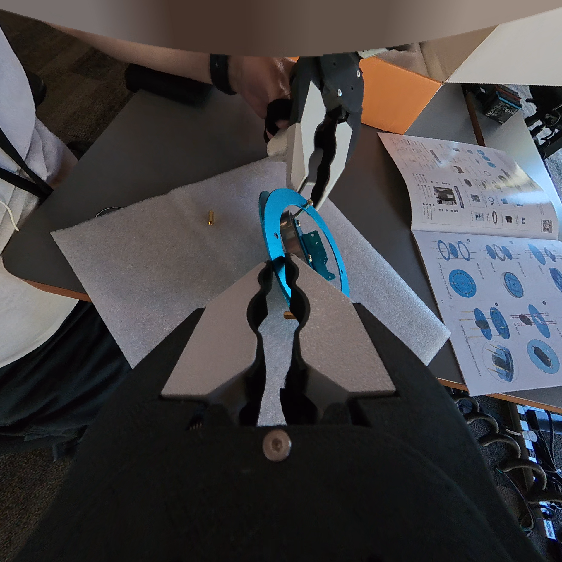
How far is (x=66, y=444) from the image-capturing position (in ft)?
2.091

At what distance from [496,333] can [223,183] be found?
1.233 ft

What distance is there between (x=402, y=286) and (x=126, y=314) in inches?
11.39

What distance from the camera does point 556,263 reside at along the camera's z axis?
0.355 meters

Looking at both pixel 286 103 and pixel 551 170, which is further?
pixel 551 170

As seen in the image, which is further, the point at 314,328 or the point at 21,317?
the point at 21,317

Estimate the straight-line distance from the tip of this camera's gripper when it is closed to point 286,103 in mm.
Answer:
171

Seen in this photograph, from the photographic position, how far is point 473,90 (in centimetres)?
57.0

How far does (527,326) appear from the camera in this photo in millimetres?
299

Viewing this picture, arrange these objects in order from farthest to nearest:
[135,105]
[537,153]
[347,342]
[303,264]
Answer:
[537,153] > [135,105] > [303,264] > [347,342]

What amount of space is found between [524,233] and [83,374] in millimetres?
666

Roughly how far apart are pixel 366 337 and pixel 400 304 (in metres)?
0.218

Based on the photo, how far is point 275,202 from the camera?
16.9 centimetres

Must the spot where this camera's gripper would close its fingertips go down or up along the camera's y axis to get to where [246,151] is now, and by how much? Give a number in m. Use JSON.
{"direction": "up", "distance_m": 0.160}

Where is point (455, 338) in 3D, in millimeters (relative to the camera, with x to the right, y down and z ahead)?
(202, 67, 273)

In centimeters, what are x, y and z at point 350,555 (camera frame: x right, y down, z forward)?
(1.1, 4.3, 3.7)

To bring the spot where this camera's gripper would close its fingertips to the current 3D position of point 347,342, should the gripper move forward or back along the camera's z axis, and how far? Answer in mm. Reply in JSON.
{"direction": "back", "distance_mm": 74}

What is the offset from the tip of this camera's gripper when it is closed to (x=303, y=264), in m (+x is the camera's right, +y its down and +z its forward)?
(0.013, 0.004, -0.029)

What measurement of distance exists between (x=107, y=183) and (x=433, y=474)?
324mm

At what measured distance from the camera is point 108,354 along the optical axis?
1.015 ft

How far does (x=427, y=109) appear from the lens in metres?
0.488

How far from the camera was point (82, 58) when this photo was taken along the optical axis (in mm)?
1319

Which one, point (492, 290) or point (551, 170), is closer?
point (492, 290)

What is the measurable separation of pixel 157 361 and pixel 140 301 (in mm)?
158

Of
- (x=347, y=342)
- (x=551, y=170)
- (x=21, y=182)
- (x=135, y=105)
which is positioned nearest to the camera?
(x=347, y=342)

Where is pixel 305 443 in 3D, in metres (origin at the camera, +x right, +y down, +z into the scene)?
(0.005, 0.035, 0.050)

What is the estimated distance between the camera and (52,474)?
2.164ft
